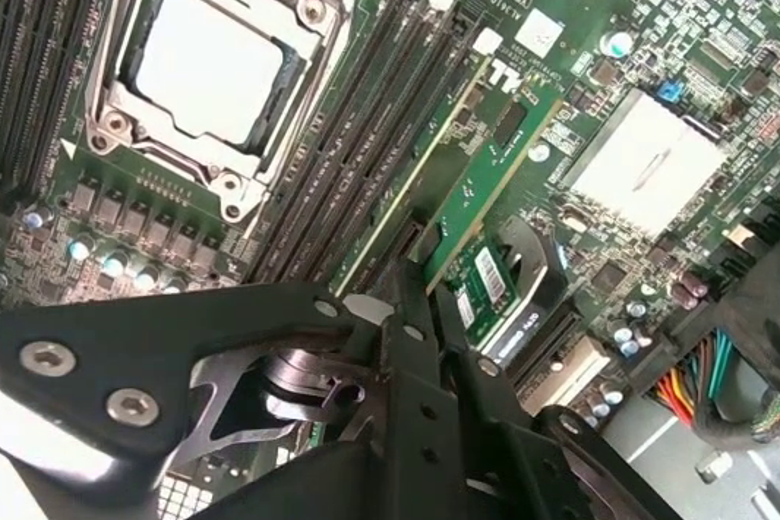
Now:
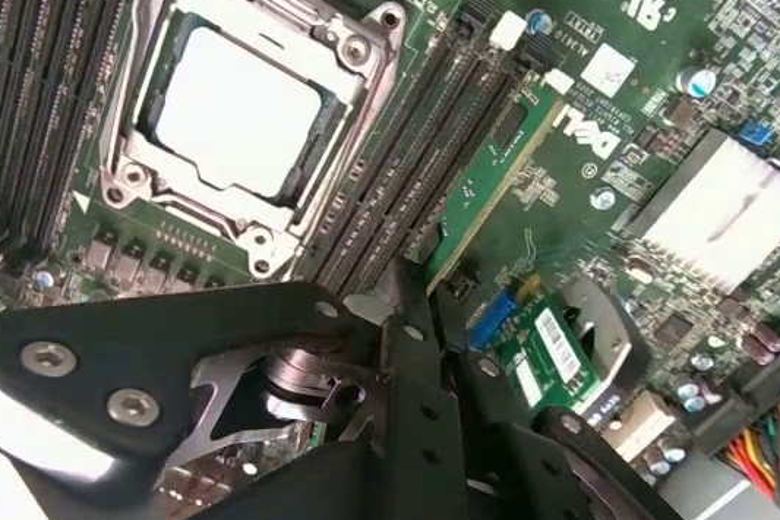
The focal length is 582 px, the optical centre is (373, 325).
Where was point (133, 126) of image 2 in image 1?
[116, 78]
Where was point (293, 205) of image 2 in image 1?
[259, 153]
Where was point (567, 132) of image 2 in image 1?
[504, 90]
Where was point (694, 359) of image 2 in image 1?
[628, 306]
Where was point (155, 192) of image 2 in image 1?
[135, 140]
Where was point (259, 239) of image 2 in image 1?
[229, 184]
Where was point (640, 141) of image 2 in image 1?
[570, 99]
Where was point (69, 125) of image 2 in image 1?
[57, 76]
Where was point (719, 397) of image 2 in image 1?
[650, 340]
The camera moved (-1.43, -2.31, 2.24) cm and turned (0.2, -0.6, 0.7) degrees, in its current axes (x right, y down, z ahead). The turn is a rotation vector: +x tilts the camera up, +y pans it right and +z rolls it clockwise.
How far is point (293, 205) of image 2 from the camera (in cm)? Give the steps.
In image 1: (259, 153)
Lens distortion: small
Without the rotation = (259, 153) rotated by (-0.2, 0.6, -0.7) degrees = (263, 157)
Shift in y = 157 - 205 = -48 px
Pixels from centre = 157 - 325 = -168 px
Depth = (focal length * move down - pixels from centre * move ahead) / shift = (582 * (-2.31) - (-168) * 2.24) / (-48) = (-1344.42 - (-376.32)) / (-48) = -968.1 / (-48) = 20.2 cm
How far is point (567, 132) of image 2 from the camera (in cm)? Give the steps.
In image 1: (504, 90)
Lens distortion: small
Without the rotation = (504, 90) rotated by (-0.2, 0.6, -0.7) degrees = (507, 90)
Shift in x = 507 - 567 = -60 px
Pixels from centre = 507 - 373 = 134 px
Depth = (focal length * move right - pixels from centre * move ahead) / shift = (582 * (-1.43) - 134 * 2.24) / (-60) = (-832.26 - 300.16) / (-60) = -1132.42 / (-60) = 18.9 cm
